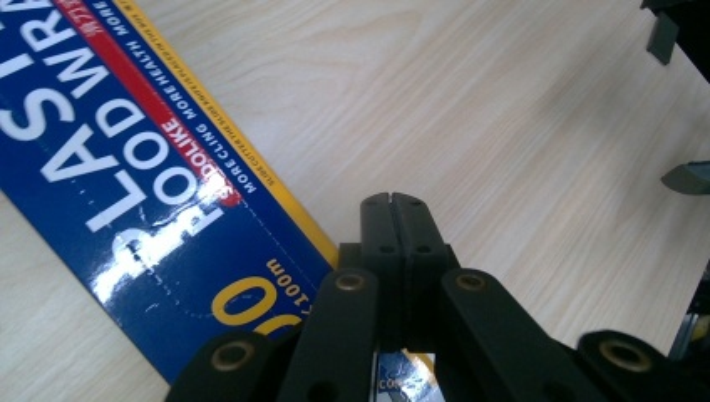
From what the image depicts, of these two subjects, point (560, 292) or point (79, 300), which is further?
point (560, 292)

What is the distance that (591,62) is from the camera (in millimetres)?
240

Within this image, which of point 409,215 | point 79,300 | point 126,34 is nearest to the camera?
point 409,215

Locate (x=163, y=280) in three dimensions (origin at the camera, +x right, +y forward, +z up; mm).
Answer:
(-69, 130, -28)

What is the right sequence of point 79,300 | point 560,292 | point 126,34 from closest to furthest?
point 79,300
point 126,34
point 560,292

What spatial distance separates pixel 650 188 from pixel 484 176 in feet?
0.424

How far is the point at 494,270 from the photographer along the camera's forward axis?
180mm

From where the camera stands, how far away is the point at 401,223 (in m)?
0.097

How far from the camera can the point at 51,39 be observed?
134 mm

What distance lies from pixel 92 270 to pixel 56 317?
1.8 cm

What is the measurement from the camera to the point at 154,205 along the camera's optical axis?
0.134 metres

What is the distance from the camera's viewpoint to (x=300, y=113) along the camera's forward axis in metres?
0.164

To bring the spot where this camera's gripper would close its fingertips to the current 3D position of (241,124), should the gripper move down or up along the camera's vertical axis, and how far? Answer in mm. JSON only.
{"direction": "up", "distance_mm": 40}

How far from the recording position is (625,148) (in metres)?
0.232

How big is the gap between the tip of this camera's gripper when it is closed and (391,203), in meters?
0.013

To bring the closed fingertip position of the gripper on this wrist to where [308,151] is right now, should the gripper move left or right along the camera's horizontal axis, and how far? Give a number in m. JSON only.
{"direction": "left", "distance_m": 0.030}

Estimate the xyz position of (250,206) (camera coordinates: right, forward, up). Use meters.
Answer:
(-0.042, 0.145, -0.002)

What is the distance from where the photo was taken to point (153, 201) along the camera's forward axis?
13.4cm

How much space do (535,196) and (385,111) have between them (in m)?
0.095

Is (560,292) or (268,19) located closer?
(268,19)

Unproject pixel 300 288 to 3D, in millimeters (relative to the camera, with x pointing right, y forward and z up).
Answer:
(-22, 143, -35)

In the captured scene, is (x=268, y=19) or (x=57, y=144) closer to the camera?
(x=57, y=144)

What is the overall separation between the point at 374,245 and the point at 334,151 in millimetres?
87

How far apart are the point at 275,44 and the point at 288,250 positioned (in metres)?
0.095

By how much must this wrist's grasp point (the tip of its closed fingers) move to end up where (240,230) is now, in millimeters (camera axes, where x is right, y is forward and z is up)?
(-54, 28, -4)

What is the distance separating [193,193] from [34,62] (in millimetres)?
72

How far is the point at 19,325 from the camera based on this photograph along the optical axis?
11.5cm
